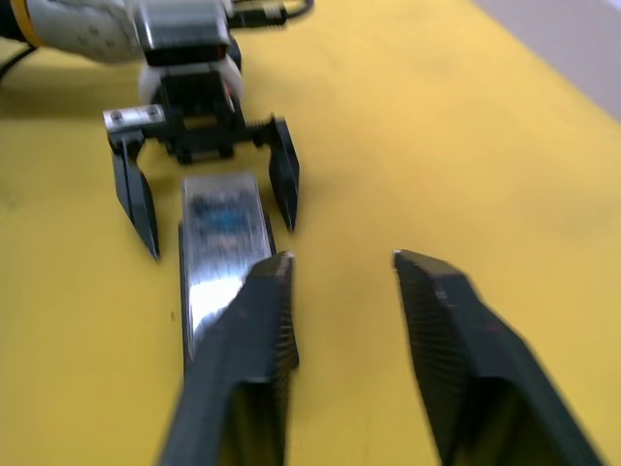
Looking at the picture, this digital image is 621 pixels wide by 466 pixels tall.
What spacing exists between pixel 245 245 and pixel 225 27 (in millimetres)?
103

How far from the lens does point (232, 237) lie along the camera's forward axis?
178mm

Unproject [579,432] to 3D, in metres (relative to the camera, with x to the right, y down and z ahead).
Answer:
(0.039, 0.029, 0.054)

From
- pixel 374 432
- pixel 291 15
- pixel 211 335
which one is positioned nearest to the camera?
pixel 211 335

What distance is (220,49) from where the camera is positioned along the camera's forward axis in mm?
184

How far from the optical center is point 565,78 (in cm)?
38.0

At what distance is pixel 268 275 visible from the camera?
0.080m

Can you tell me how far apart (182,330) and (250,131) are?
4.94 inches

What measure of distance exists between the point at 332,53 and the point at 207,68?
15.6 cm

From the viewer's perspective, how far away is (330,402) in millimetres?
162

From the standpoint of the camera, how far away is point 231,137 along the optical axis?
23.6 centimetres

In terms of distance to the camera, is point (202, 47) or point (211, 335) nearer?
point (211, 335)

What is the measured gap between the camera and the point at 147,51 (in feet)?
0.569

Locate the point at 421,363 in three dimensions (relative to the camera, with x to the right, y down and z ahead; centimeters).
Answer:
(2.4, 2.8, 8.2)

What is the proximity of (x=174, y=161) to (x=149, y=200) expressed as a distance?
0.046m

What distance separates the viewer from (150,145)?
257 millimetres

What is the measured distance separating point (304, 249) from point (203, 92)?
0.111 m

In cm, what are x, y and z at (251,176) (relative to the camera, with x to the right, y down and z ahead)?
(-3.0, -2.8, 19.7)

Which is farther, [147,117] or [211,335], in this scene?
[147,117]

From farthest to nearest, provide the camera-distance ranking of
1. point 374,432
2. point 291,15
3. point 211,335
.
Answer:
point 291,15
point 374,432
point 211,335

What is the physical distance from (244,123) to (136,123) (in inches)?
2.44

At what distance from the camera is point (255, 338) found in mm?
64

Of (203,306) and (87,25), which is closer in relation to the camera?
(203,306)
